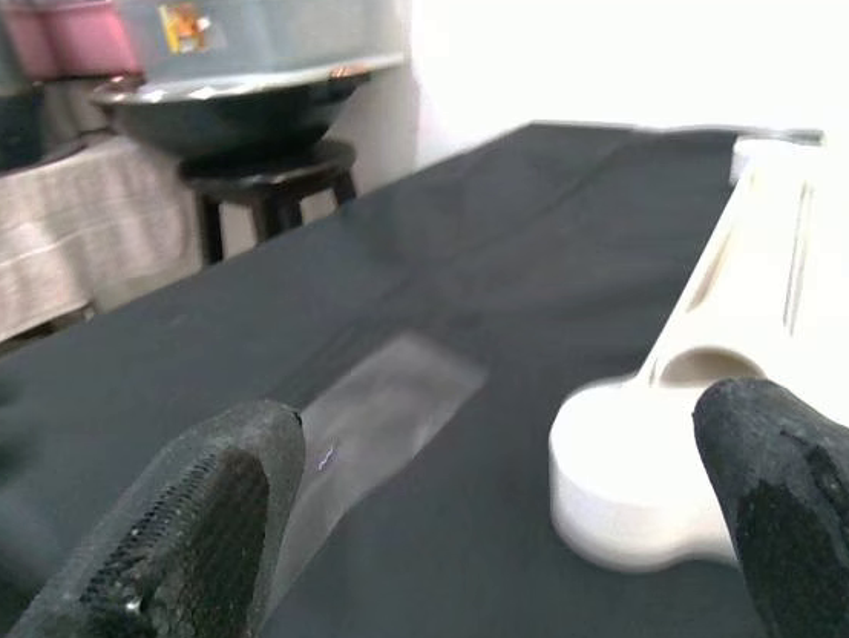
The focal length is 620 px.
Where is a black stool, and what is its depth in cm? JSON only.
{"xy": [270, 186], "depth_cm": 82.1}
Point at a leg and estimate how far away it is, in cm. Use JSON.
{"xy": [209, 209], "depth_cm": 90.6}
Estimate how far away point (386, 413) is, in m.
0.28
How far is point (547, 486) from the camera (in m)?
0.23
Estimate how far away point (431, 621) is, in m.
0.19
